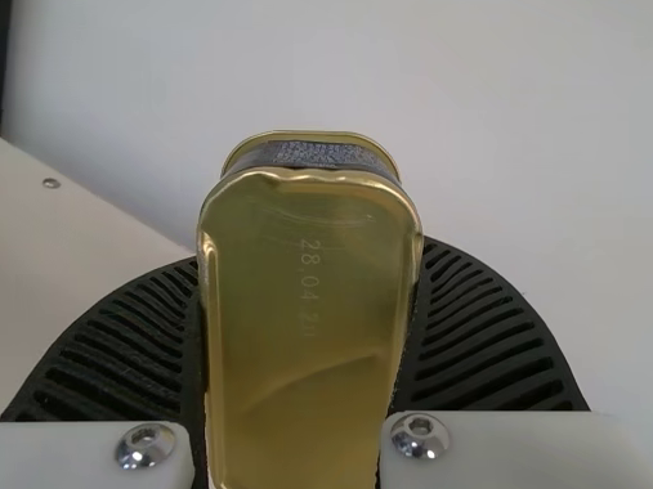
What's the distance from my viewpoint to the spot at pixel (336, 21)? 0.396 m
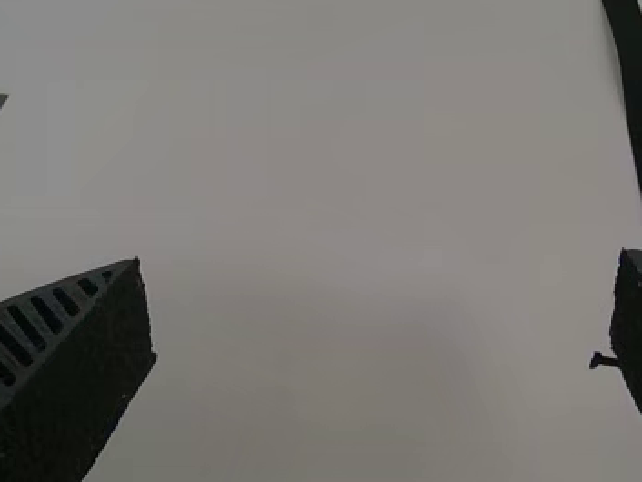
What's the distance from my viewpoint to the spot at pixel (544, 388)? 0.285 m
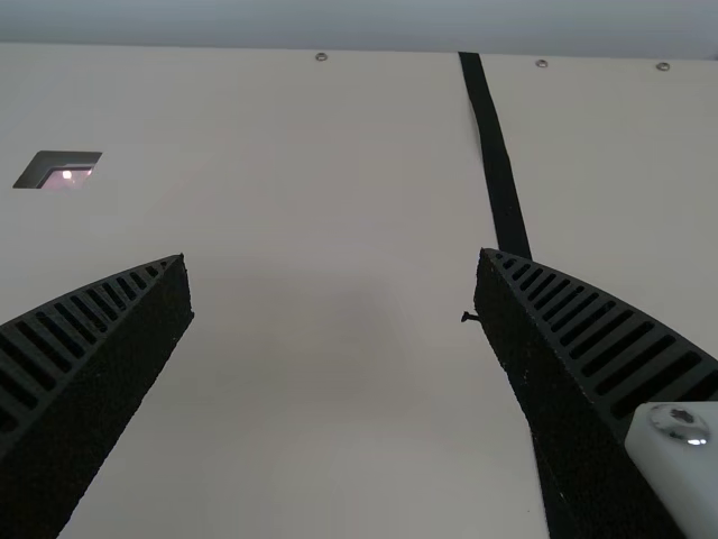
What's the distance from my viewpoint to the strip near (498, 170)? 0.396 m
